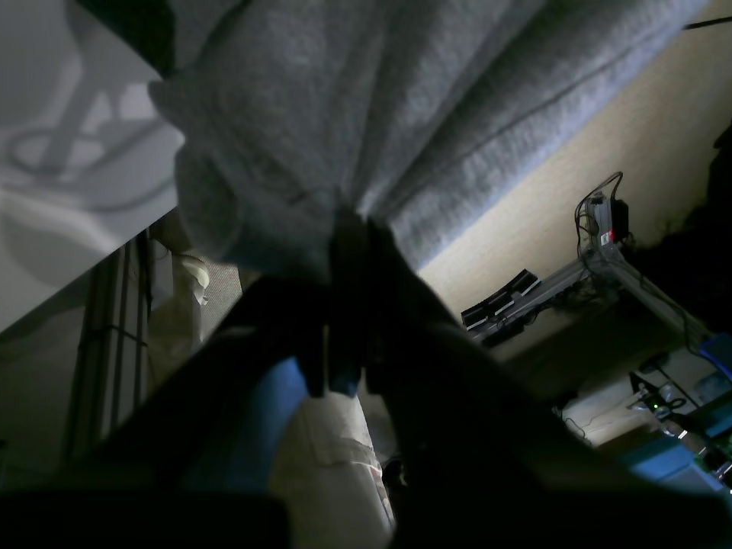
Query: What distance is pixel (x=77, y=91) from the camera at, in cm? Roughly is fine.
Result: 20cm.
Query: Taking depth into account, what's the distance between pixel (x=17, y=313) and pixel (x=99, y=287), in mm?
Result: 331mm.
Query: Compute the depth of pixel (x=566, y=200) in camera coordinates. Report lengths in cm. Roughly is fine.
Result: 140cm.
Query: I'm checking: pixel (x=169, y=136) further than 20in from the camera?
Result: No.
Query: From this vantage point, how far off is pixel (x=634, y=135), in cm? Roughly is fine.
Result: 127cm.
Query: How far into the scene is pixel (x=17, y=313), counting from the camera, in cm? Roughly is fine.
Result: 29cm.
